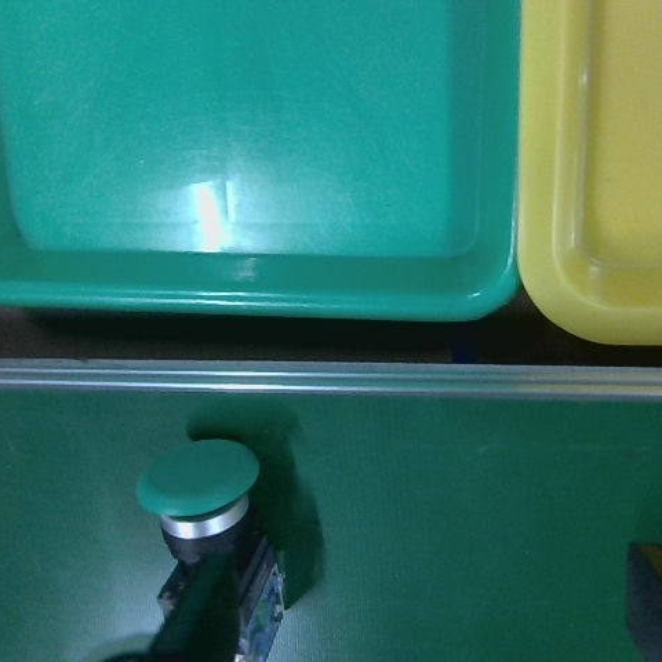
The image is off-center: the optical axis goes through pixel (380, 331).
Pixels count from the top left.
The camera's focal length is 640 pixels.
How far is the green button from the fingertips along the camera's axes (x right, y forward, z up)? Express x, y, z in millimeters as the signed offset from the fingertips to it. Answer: (-71, 58, 9)
